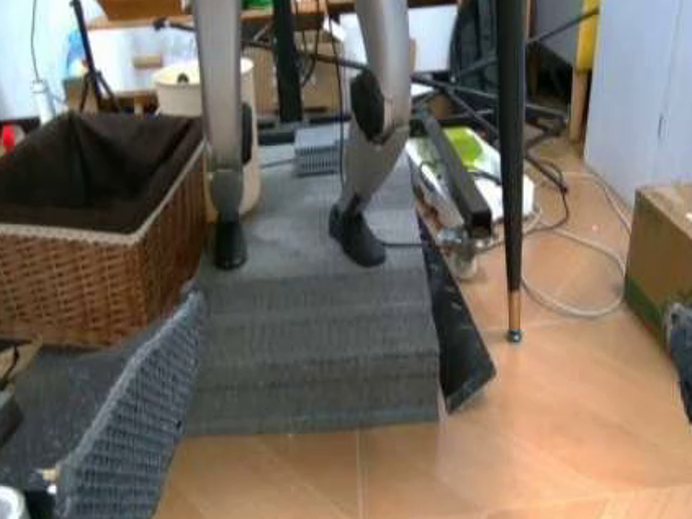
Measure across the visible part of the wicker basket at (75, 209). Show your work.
Real size ≈ 48.8 cm
Endpoints: (75, 113), (75, 347)
Size in the image = 347 − 113 = 234 px
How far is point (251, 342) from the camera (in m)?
1.01
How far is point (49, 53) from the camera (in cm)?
243.8
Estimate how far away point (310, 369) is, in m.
0.96
